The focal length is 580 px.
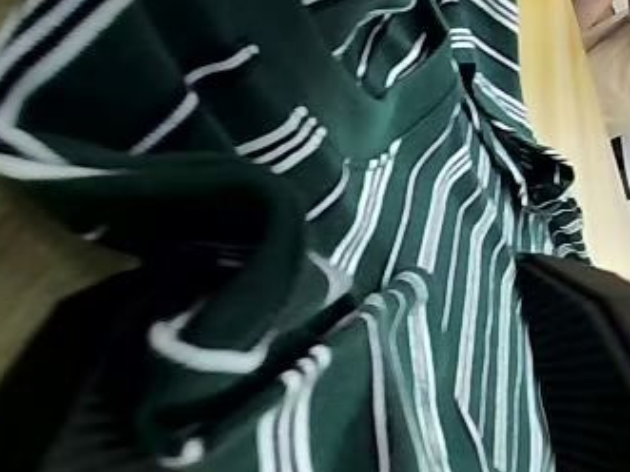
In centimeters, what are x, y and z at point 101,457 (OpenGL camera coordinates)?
(-2.3, -2.4, -6.6)

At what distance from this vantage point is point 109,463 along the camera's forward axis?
2.64 inches

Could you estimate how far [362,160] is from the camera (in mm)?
170

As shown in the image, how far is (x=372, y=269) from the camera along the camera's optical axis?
16.2 centimetres

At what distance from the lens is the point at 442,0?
28.1 centimetres

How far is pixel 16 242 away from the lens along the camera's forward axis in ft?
0.297

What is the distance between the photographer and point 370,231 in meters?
0.166

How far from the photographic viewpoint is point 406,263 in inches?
6.97

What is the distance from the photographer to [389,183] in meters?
0.182

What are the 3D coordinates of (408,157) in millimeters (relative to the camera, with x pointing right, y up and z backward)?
(32, 27, -195)

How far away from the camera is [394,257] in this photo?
0.173m

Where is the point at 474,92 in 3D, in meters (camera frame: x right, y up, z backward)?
(0.085, 0.077, -0.299)
